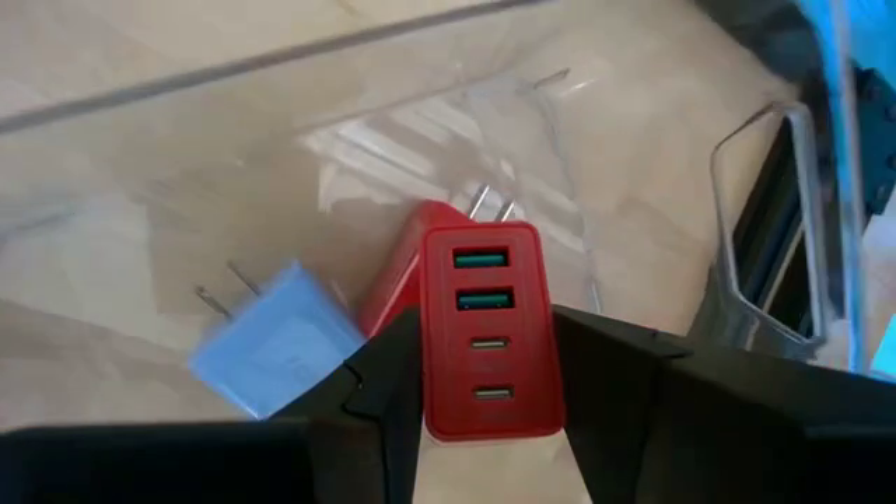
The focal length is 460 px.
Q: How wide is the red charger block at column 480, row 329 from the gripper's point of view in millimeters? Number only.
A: 27
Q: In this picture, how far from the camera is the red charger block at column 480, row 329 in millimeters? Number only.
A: 91
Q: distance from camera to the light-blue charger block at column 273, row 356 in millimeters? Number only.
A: 149
